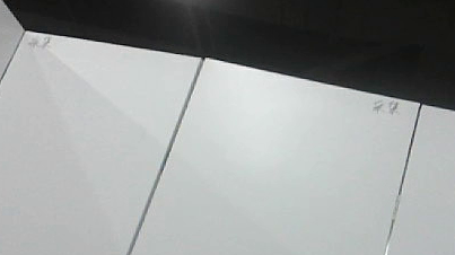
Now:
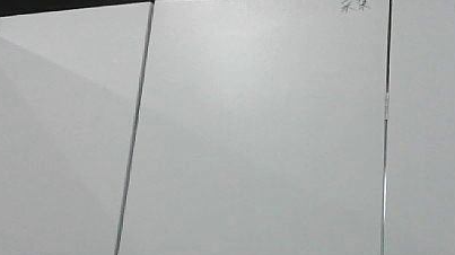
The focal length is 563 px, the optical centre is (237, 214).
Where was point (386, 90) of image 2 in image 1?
[399, 192]
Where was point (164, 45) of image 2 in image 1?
[204, 101]
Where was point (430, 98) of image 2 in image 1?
[437, 210]
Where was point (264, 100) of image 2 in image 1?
[286, 175]
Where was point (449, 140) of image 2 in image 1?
[447, 253]
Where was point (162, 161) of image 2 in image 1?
[179, 208]
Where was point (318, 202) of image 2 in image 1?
out of view
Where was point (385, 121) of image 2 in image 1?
[392, 221]
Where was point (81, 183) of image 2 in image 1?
[99, 210]
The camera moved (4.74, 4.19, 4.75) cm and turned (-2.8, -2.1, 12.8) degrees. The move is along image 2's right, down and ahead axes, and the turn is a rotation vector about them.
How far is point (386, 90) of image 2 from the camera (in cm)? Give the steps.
In image 1: (399, 192)
Lens distortion: small
Without the rotation = (399, 192) rotated by (2.8, 2.1, -12.8) degrees = (410, 126)
Parallax in y = 126 - 90 = 36 px
Pixels from centre = 126 - 214 = -88 px
Depth = (focal length * move down - pixels from centre * move ahead) / parallax = (563 * 4.19 - (-88) * 4.75) / 36 = (2358.97 - (-418)) / 36 = 2776.97 / 36 = 77.1 cm
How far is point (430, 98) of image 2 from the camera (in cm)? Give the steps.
In image 1: (437, 210)
Lens distortion: small
Without the rotation = (437, 210) rotated by (2.8, 2.1, -12.8) degrees = (452, 135)
Parallax in y = 135 - 98 = 37 px
Pixels from centre = 135 - 214 = -79 px
Depth = (focal length * move down - pixels from centre * move ahead) / parallax = (563 * 4.19 - (-79) * 4.75) / 37 = (2358.97 - (-375.25)) / 37 = 2734.22 / 37 = 73.9 cm
